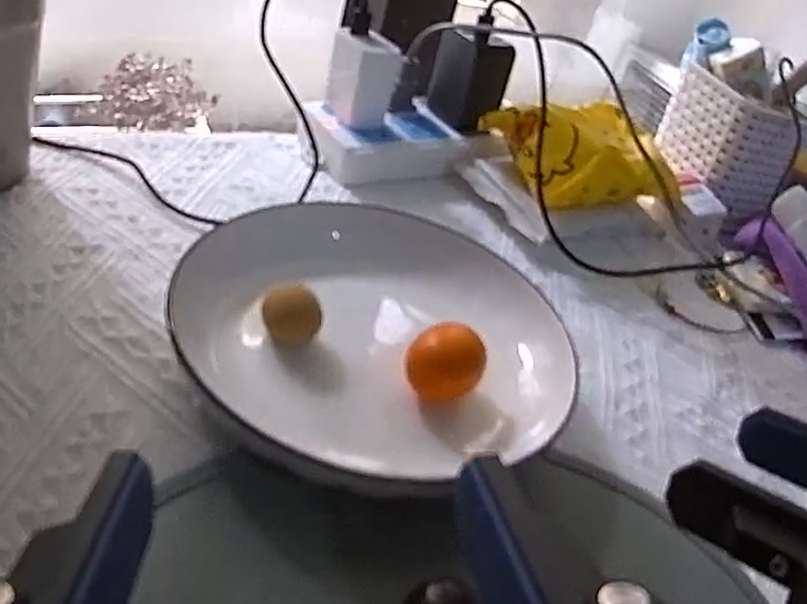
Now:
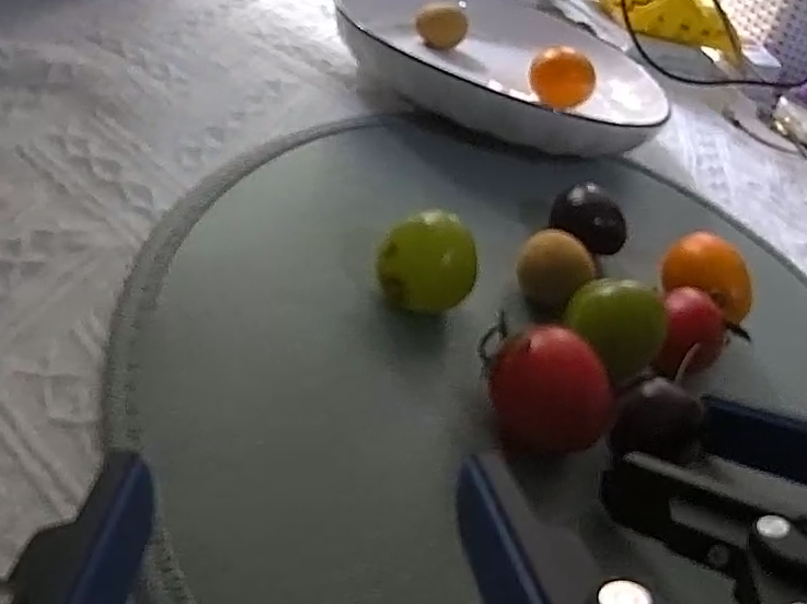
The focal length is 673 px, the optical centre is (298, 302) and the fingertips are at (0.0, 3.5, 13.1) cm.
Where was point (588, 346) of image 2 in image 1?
out of view
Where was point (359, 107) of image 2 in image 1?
[196, 445]
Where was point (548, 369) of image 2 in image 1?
out of view
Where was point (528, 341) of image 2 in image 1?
out of view
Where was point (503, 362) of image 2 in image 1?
out of view
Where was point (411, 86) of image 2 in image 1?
[247, 441]
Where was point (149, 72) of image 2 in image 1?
out of view
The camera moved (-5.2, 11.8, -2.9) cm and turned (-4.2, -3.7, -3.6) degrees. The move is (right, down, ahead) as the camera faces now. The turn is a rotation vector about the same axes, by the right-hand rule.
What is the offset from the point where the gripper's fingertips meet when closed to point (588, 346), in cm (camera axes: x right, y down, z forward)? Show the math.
Match in image 1: out of view, so can't triangulate
Depth by eye ≈ 15.9 cm
Right of the camera ≈ 7.3 cm
Down from the camera ≈ 1.1 cm
Offset = (right, down, depth) − fingertips = (7.3, 1.1, 15.9) − (0.0, 3.5, 13.1) = (7.3, -2.4, 2.8) cm
Is that point where the fingertips would close? no
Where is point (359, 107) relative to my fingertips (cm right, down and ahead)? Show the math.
Match in image 1: (196, 445)
Lens distortion: small
Without the rotation = (196, 445) rotated by (4.2, 3.7, 3.6) degrees = (234, 388)
Disparity in y = 388 − 107 = 281 px
Pixels from centre = 388 − 302 = 86 px
Depth = (focal length × move down − pixels from centre × move ahead) / disparity = (673 × 11.8 − 86 × (-2.9)) / 281 = (7941.4 − (-249.4)) / 281 = 8190.8 / 281 = 29.1 cm
Right of the camera ≈ 2.7 cm
Down from the camera ≈ -8.7 cm
Offset = (right, down, depth) − fingertips = (2.7, -8.7, 29.1) − (0.0, 3.5, 13.1) = (2.7, -12.2, 16.0) cm
Is that point where the fingertips would close? no
